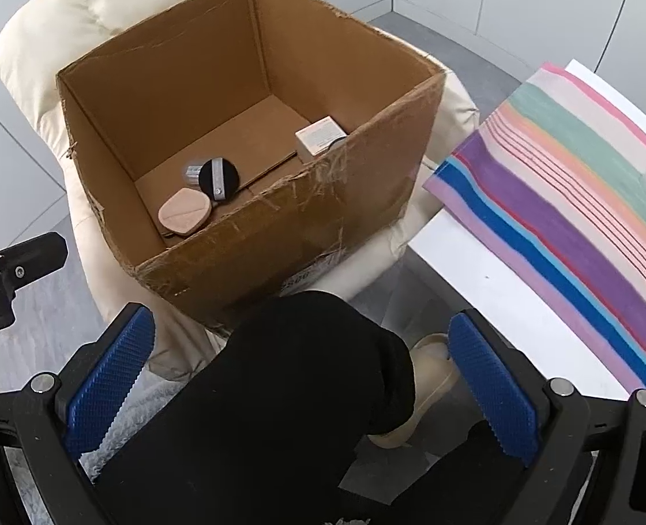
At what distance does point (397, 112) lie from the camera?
0.732ft

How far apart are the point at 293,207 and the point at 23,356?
114.9 cm

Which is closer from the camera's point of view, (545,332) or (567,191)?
(545,332)

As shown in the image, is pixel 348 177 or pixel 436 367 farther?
pixel 436 367

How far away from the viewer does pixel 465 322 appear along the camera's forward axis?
10.4 centimetres

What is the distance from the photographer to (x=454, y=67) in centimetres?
108.6

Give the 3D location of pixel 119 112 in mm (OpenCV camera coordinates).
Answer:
(-257, -182, 366)

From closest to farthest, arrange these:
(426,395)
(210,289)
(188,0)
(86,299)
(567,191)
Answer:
(210,289) → (188,0) → (567,191) → (426,395) → (86,299)

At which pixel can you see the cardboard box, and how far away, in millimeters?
(297, 236), 262 millimeters

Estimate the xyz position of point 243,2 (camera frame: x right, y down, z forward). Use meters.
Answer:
(-0.098, -0.325, 0.353)

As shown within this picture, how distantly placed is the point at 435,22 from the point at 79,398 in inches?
60.73

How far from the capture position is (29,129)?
678mm

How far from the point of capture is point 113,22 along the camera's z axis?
0.37 m

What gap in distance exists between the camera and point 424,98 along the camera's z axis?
23.7 centimetres

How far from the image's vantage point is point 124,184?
37.2 cm

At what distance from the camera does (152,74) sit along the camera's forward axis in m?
0.36

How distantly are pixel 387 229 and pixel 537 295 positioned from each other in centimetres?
19.9

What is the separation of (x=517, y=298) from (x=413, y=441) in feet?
1.66
